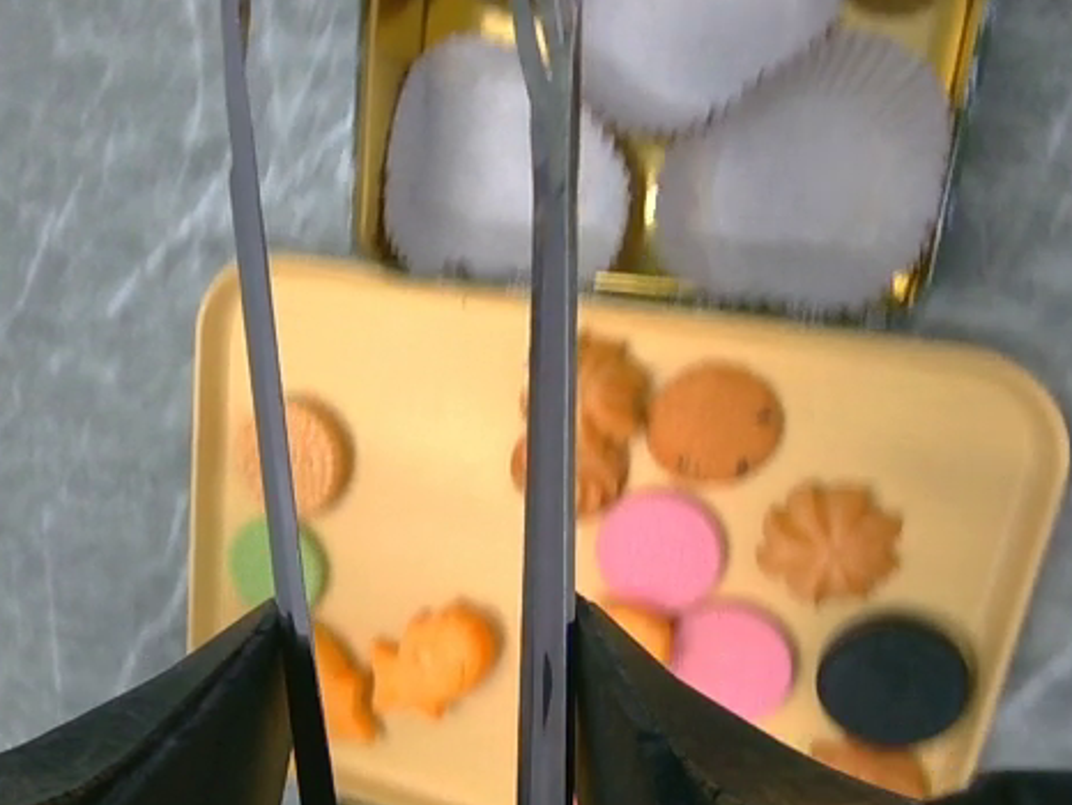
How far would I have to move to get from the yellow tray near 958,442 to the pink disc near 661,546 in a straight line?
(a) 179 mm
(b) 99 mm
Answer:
b
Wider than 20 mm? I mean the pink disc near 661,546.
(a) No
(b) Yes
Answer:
b
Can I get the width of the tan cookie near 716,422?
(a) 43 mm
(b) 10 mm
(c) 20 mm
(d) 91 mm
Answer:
a
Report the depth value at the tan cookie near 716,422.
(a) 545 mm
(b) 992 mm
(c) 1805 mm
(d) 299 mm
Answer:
d
